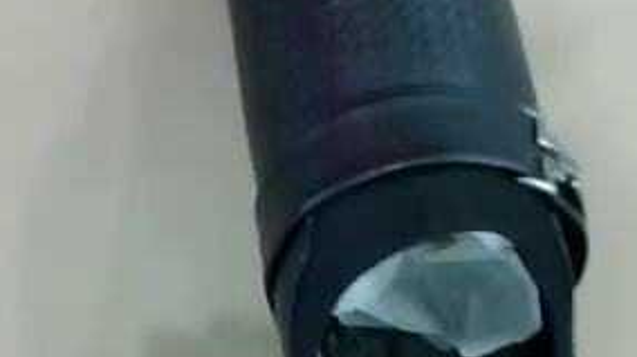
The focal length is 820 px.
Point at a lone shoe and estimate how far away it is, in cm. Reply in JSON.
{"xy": [413, 178], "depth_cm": 17.5}
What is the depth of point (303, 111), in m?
0.19
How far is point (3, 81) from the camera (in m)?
0.26
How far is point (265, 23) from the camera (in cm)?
20.2
